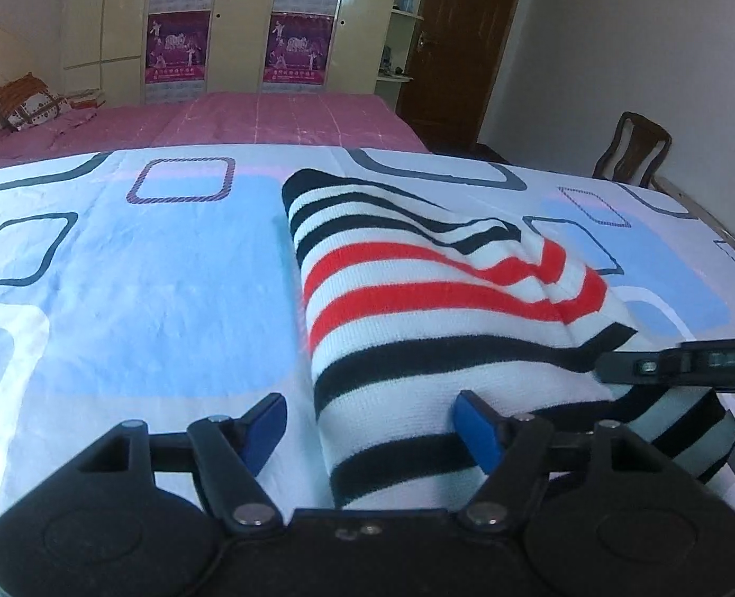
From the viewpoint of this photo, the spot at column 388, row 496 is 12 cm away.
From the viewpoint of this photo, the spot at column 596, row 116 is 204 cm away.
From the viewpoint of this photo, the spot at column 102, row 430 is 15 cm away.
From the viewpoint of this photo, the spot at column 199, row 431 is 9 cm away.
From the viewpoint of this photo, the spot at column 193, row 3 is 160 cm away.
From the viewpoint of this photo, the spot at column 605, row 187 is 62 cm away.
